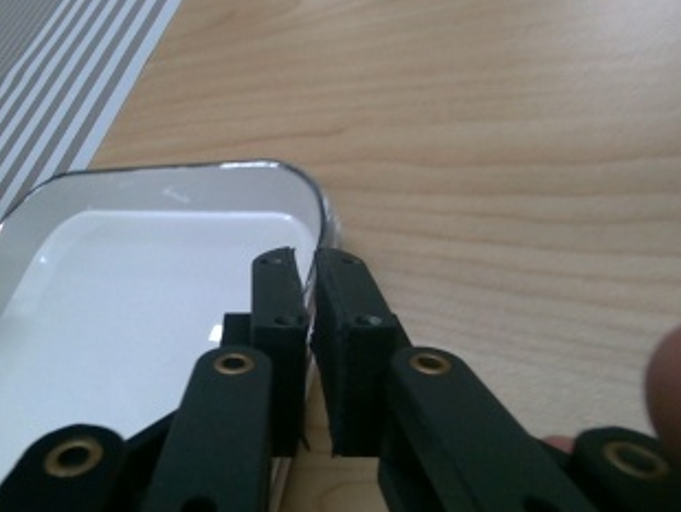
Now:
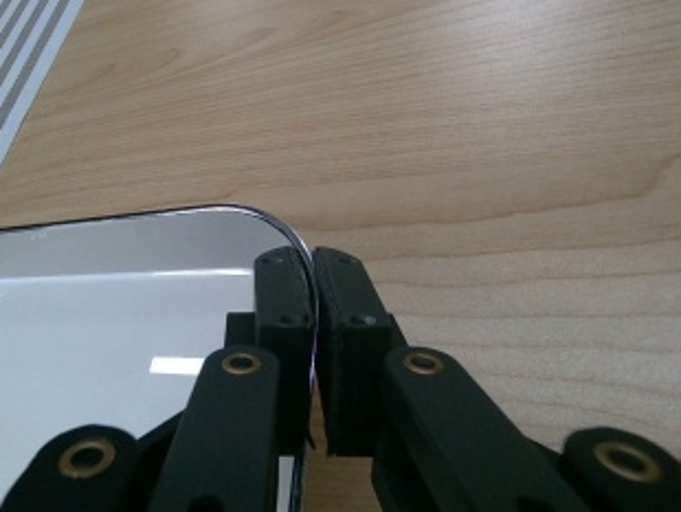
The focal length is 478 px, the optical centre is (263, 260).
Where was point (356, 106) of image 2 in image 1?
[477, 52]
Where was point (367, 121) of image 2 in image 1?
[488, 66]
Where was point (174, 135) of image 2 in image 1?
[290, 76]
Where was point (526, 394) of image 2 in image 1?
[633, 324]
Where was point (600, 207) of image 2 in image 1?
out of view
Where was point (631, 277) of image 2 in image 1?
out of view
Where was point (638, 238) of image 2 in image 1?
out of view
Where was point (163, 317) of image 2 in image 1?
[273, 233]
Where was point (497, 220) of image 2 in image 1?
[620, 162]
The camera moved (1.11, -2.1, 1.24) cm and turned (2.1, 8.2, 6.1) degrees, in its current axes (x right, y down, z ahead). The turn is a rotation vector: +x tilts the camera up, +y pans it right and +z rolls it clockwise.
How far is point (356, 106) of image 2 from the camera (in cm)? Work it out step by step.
In image 1: (477, 52)
Lens distortion: small
Corrected for the turn = (477, 52) rotated by (-2.1, -8.2, -6.1) degrees = (376, 65)
Parallax in y = 65 - 106 = -41 px
Pixels from centre = 65 - 260 = -195 px
Depth = (focal length × move down - pixels from centre × move ahead) / parallax = (478 × (-2.1) - (-195) × 1.24) / (-41) = (-1003.8 - (-241.8)) / (-41) = -762 / (-41) = 18.6 cm
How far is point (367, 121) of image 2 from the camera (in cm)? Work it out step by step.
In image 1: (488, 66)
Lens distortion: small
Corrected for the turn = (488, 66) rotated by (-2.1, -8.2, -6.1) degrees = (388, 78)
Parallax in y = 78 - 121 = -43 px
Pixels from centre = 78 - 260 = -182 px
Depth = (focal length × move down - pixels from centre × move ahead) / parallax = (478 × (-2.1) - (-182) × 1.24) / (-43) = (-1003.8 - (-225.68)) / (-43) = -778.12 / (-43) = 18.1 cm
